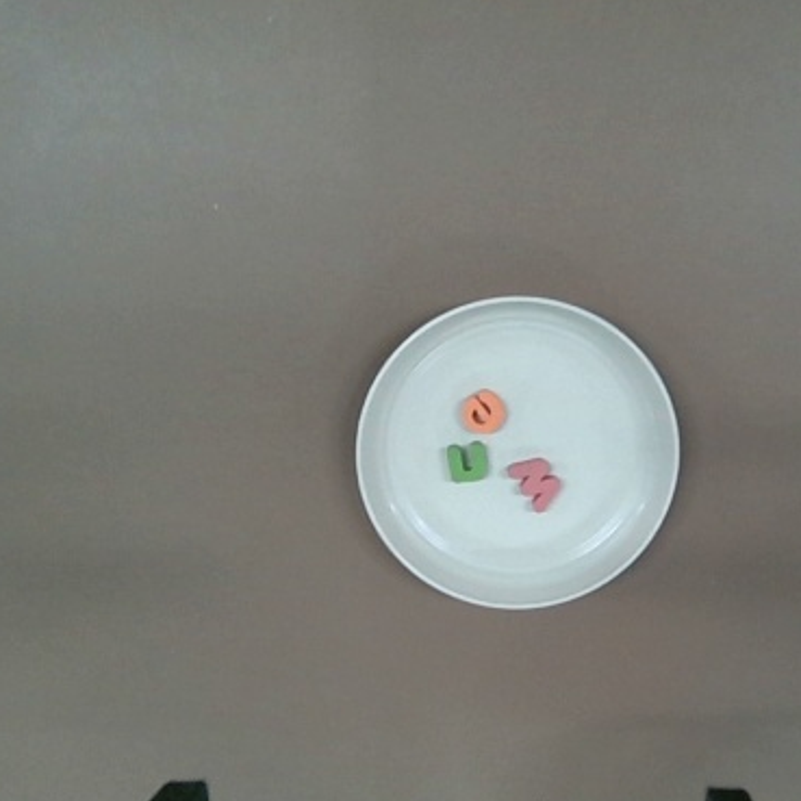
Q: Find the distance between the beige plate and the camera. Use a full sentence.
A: The image puts the beige plate at a depth of 52 cm.
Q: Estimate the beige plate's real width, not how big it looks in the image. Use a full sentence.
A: The width of the beige plate is 20 cm.
